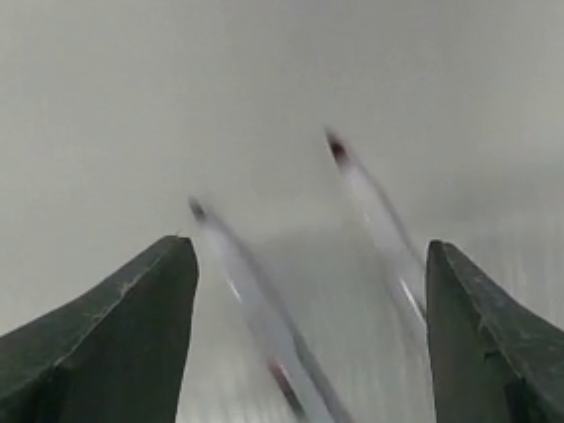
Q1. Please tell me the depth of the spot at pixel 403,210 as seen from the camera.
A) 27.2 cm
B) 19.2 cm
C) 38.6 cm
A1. B) 19.2 cm

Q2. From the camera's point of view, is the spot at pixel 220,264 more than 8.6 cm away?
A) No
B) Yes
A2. B) Yes

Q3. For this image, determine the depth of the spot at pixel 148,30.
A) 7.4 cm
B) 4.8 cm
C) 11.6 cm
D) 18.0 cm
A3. D) 18.0 cm

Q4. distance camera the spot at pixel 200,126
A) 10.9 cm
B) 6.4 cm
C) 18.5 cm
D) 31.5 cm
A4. C) 18.5 cm

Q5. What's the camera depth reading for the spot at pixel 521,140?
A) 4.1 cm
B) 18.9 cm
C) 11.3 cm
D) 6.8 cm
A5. B) 18.9 cm

